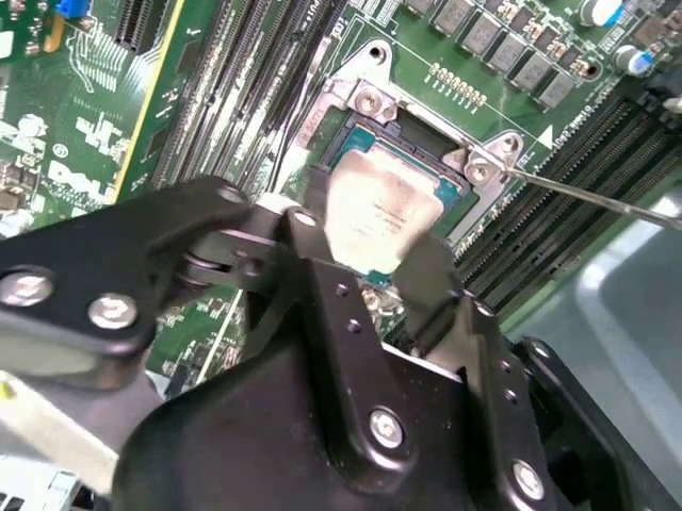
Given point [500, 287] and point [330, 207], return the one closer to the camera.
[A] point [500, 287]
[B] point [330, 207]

[B]

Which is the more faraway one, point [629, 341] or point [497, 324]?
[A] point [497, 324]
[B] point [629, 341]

[B]

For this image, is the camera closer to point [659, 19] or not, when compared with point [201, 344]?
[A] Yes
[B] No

[A]

